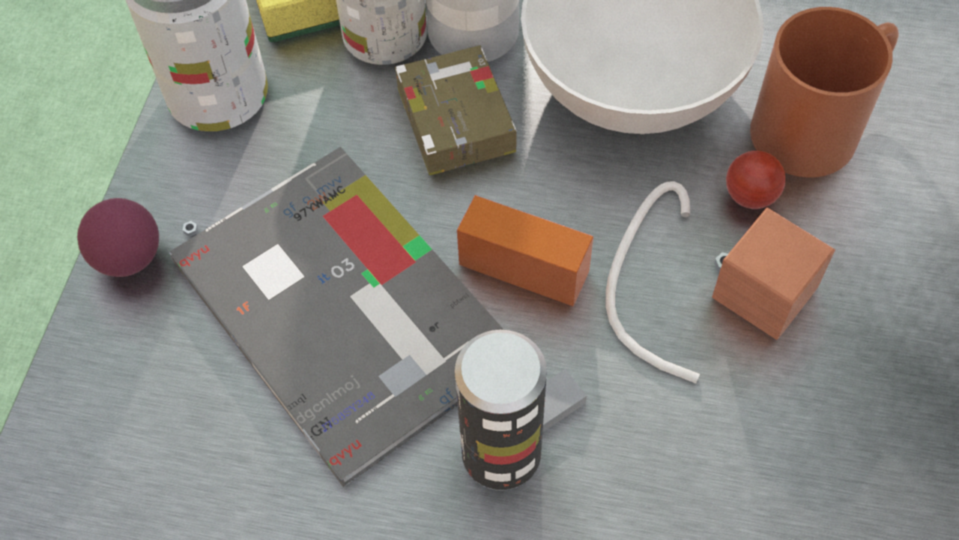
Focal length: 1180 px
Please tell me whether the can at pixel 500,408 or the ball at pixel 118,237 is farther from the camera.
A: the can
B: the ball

B: the ball

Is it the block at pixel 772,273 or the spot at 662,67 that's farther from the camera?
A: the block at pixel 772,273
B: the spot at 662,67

B: the spot at 662,67

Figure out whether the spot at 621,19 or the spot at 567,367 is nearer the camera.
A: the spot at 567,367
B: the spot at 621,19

A: the spot at 567,367

